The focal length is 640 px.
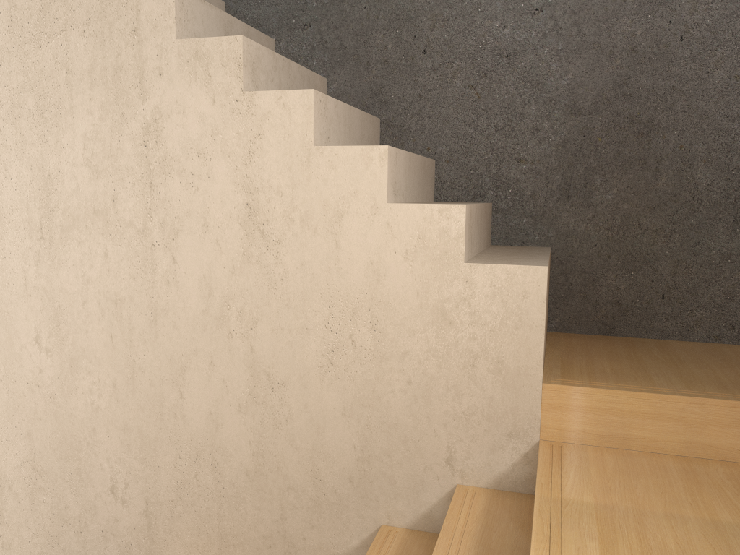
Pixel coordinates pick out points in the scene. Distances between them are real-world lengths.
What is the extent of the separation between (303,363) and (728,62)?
1941 mm

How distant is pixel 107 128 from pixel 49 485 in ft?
4.68

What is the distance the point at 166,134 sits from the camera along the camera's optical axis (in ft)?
7.30

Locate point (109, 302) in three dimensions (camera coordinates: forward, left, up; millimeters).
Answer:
(2374, 965, -92)

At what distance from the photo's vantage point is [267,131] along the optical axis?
212cm

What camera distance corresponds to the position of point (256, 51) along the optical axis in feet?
7.22

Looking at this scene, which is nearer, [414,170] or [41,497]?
[414,170]

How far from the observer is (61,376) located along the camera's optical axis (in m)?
2.48

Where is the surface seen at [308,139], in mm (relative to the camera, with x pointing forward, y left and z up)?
(2082, 201, 450)

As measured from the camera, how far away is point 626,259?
2.60 metres

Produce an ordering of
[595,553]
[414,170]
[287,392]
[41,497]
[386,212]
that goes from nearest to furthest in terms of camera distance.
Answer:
[595,553], [386,212], [287,392], [414,170], [41,497]

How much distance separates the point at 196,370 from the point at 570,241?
157 cm

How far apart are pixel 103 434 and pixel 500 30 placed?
2250mm

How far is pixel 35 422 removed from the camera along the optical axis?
2.54 meters

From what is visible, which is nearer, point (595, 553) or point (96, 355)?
point (595, 553)

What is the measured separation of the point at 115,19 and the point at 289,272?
1.07 metres

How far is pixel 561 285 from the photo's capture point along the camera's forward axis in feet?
8.81

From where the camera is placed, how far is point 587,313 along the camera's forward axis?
267 centimetres

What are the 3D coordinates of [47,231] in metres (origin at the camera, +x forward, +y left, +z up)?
(2.41, 1.22, 0.17)

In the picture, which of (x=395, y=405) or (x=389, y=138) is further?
(x=389, y=138)

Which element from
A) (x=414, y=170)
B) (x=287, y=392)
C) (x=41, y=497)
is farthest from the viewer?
(x=41, y=497)

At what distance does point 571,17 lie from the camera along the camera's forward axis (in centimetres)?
255

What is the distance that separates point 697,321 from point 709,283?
16cm
